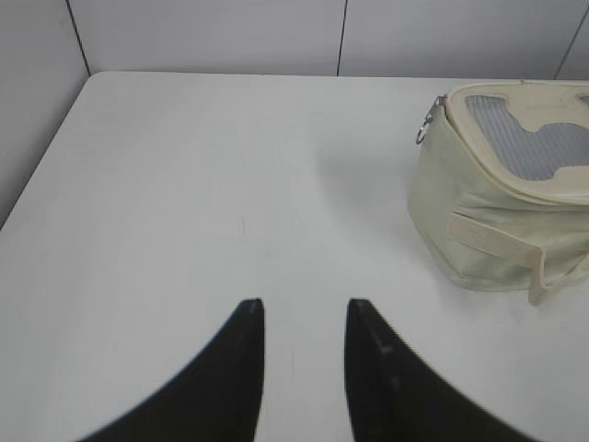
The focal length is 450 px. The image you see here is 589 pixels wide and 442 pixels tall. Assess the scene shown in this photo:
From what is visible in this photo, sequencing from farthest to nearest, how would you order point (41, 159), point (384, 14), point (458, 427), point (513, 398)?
1. point (384, 14)
2. point (41, 159)
3. point (513, 398)
4. point (458, 427)

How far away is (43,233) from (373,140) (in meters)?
0.372

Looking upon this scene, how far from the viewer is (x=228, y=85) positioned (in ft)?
2.059

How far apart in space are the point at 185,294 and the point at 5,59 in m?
0.306

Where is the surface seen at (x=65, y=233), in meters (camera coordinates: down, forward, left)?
(0.026, 0.426, 0.213)

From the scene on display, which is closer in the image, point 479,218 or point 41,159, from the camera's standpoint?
point 479,218

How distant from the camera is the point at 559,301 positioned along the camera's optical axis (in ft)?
1.321

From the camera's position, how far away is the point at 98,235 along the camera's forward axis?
0.427 meters

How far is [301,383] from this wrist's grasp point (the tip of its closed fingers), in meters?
0.238

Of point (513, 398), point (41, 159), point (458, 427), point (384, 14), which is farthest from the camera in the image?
point (384, 14)

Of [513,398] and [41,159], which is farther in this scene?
[41,159]

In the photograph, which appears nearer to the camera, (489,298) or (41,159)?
(489,298)

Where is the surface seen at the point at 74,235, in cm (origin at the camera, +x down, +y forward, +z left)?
(2.7, 42.5, 20.5)

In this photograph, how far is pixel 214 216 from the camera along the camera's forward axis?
451mm

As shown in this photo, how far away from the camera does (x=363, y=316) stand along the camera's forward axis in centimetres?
10.6

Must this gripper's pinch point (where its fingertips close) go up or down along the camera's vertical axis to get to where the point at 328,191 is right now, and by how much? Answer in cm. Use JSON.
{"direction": "up", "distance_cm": 5.0}

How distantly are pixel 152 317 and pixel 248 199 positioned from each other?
0.157 metres

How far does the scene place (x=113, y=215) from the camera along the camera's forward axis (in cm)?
44.5

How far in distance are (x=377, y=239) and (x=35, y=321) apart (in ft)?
0.994

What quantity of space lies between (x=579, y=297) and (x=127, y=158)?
0.471 meters

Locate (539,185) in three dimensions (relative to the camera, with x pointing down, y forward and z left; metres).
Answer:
(-0.014, 0.323, -0.173)

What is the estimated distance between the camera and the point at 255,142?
1.774 ft

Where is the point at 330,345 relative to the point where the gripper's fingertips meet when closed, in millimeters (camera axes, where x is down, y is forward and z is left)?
(75, 239, -26)

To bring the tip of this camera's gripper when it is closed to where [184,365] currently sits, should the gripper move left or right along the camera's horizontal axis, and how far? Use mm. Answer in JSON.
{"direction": "left", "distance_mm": 85}

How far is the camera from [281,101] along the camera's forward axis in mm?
607

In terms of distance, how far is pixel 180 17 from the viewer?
59.8 cm

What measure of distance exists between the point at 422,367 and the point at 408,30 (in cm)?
62.8
